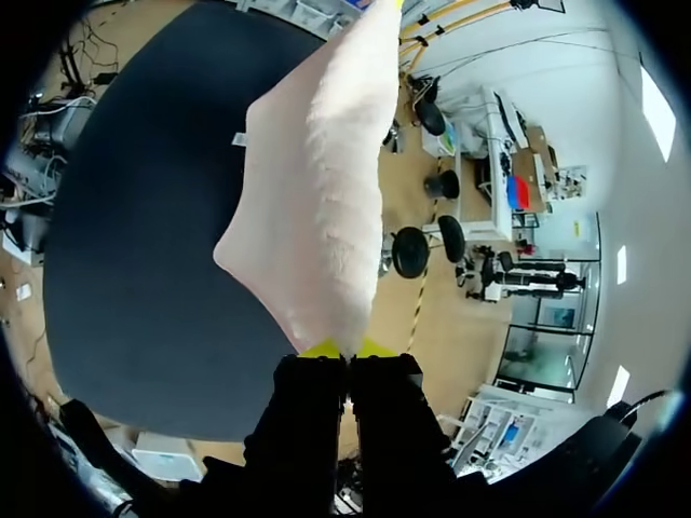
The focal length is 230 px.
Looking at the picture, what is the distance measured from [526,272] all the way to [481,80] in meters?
2.124

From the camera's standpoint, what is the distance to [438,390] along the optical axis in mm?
2133

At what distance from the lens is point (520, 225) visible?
308.7 centimetres

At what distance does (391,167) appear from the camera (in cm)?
164.5

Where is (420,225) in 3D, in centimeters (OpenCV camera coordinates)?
(58.2, -26.1, 183.3)

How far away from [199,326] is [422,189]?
189.9cm

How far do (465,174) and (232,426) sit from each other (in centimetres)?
292.0

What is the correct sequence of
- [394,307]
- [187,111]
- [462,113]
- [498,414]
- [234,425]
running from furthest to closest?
[498,414] → [462,113] → [394,307] → [234,425] → [187,111]

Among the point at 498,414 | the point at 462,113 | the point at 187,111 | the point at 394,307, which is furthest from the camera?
the point at 498,414

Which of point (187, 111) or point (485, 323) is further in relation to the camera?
point (485, 323)

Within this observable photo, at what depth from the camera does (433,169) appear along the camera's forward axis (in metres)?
1.957

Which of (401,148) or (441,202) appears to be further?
(441,202)

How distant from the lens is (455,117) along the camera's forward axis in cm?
201.2

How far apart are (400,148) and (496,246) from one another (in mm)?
2157

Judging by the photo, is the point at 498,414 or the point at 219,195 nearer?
the point at 219,195

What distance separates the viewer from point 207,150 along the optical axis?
36.3cm

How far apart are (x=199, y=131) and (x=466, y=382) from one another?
11.848ft

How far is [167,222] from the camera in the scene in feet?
1.071

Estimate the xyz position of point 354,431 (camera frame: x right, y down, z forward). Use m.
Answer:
(0.031, 1.437, 1.465)

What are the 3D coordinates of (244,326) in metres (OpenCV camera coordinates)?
(-0.220, 0.145, 0.419)

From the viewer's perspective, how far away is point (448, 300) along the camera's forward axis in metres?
2.128

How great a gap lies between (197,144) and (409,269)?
1.167 meters

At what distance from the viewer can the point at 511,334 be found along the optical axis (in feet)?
11.185
